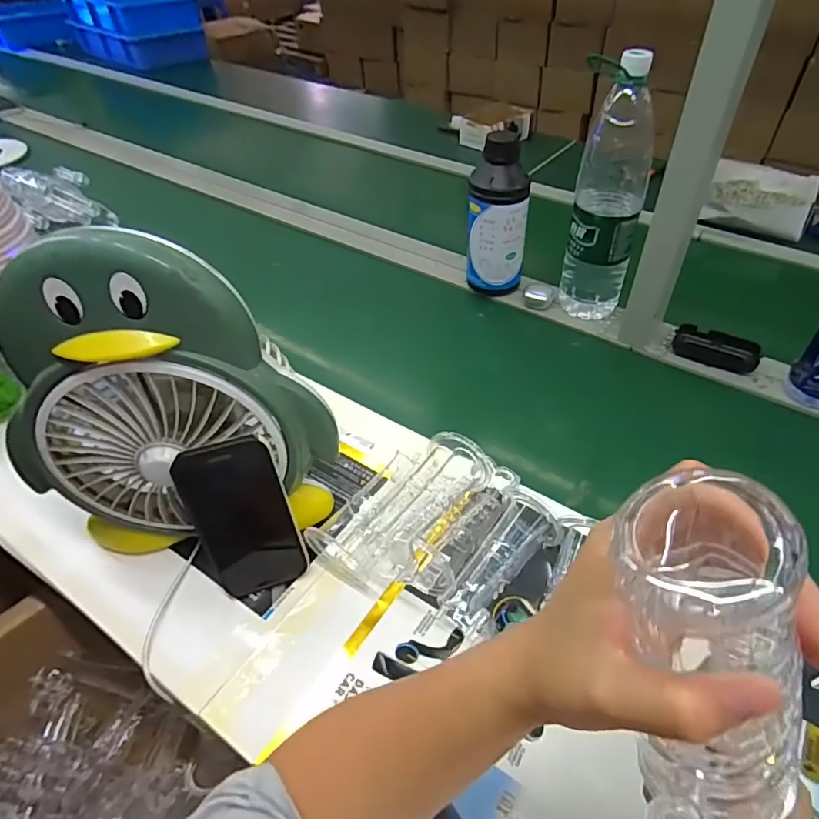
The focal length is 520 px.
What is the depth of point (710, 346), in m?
0.705
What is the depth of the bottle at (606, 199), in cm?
69.4
